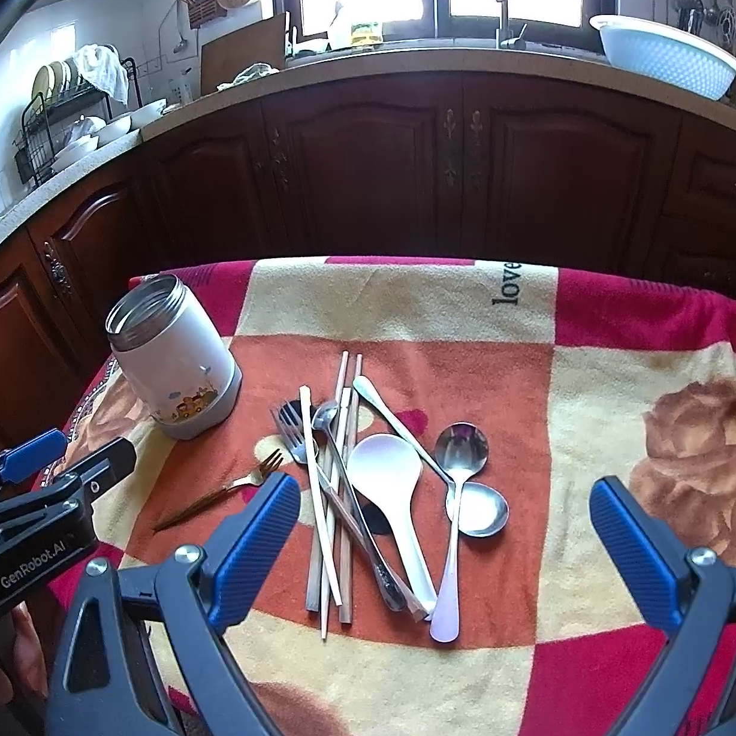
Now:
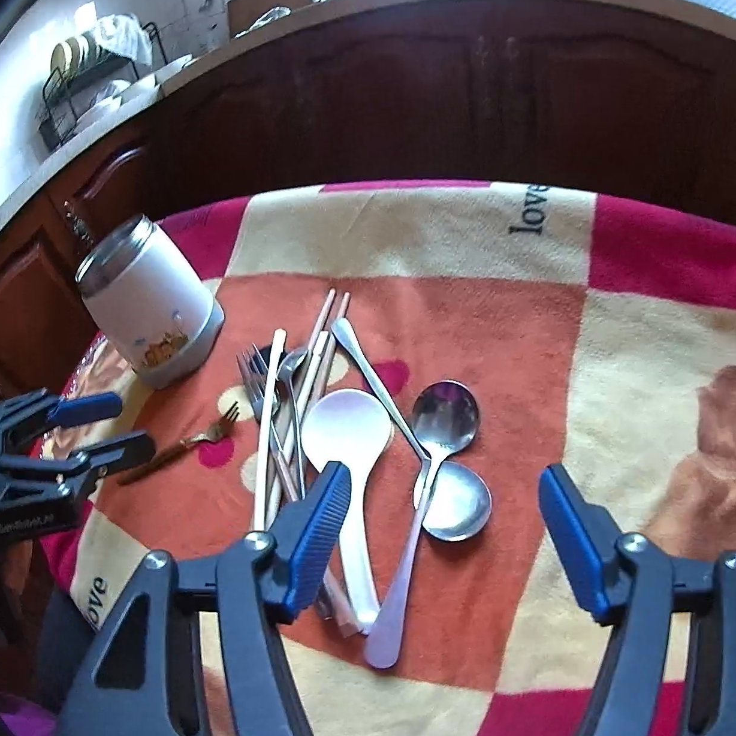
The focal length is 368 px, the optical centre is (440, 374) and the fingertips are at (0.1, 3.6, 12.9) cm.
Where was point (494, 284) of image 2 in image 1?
[483, 347]
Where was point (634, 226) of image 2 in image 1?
[588, 294]
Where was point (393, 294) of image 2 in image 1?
[401, 356]
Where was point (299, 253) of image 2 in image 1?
[310, 318]
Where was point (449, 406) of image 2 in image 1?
[468, 442]
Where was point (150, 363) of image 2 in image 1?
[181, 415]
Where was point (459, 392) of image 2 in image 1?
[472, 430]
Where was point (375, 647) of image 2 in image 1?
[439, 627]
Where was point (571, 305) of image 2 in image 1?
[542, 360]
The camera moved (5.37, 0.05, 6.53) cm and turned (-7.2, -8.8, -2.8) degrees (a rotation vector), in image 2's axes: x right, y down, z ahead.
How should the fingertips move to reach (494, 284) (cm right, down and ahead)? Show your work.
Match in image 1: (483, 347)
Lens distortion: small
Without the rotation = (483, 347) rotated by (7.2, 8.8, 2.8) degrees = (546, 302)
Shift in x = 546 − 494 = 52 px
Pixels from centre = 546 − 440 = 106 px
Depth = (focal length × move right − pixels from centre × move ahead) ÷ shift = (368 × 5.37 − 106 × 6.53) ÷ 52 = (1976.16 − 692.18) ÷ 52 = 1283.98 ÷ 52 = 24.7 cm
Right of the camera = (x − centre x) × depth ÷ focal length = (494 − 440) × 24.7 ÷ 368 = 3.6 cm
Down from the camera = (y − centre y) × depth ÷ focal length = (284 − 374) × 24.7 ÷ 368 = -6.0 cm
From the fingertips = (right, down, depth) − fingertips = (3.6, -6.0, 24.7) − (0.1, 3.6, 12.9) = (3.5, -9.6, 11.8) cm
Between the fingers? no
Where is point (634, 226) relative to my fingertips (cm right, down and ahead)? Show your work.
Match in image 1: (588, 294)
Lens distortion: too large to triangulate
Estimated depth ≈ 23.7 cm
Right of the camera ≈ 14.9 cm
Down from the camera ≈ -11.4 cm
From the fingertips = (right, down, depth) − fingertips = (14.9, -11.4, 23.7) − (0.1, 3.6, 12.9) = (14.8, -15.0, 10.8) cm
Between the fingers? no
